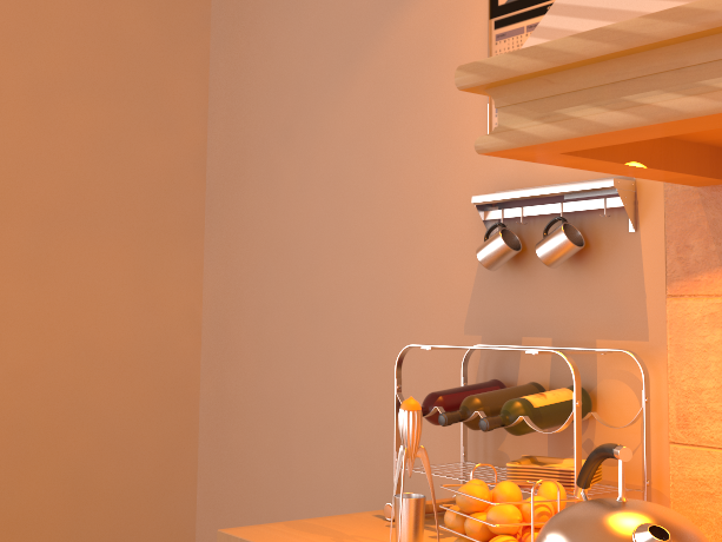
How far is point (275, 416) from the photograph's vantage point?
10.3 feet

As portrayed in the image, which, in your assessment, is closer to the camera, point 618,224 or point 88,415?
point 618,224

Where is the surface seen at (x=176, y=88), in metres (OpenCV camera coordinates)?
(-0.62, -0.61, 3.46)

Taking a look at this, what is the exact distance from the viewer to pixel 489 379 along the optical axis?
7.97ft

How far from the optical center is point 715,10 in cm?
118

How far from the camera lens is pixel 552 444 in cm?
227

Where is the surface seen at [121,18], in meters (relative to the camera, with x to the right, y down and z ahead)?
(-0.78, -0.82, 3.35)

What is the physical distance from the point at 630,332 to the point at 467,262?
502mm

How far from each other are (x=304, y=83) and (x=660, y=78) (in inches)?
74.9

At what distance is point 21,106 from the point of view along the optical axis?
3141 millimetres

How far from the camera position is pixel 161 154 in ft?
11.2

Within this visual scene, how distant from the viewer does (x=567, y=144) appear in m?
1.42

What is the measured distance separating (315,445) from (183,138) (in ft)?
3.82

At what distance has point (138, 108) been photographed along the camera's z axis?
133 inches

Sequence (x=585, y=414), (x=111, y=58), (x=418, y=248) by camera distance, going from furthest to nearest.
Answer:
1. (x=111, y=58)
2. (x=418, y=248)
3. (x=585, y=414)

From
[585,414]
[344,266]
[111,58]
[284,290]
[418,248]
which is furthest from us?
[111,58]

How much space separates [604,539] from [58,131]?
2375 mm

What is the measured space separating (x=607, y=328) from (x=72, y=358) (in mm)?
1756

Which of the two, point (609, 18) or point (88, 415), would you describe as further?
point (88, 415)

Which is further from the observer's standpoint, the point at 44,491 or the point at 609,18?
the point at 44,491

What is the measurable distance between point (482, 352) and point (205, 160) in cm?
146

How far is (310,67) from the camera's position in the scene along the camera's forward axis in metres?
3.06

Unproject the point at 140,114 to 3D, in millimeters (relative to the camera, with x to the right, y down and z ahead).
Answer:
(-721, -511, 3383)
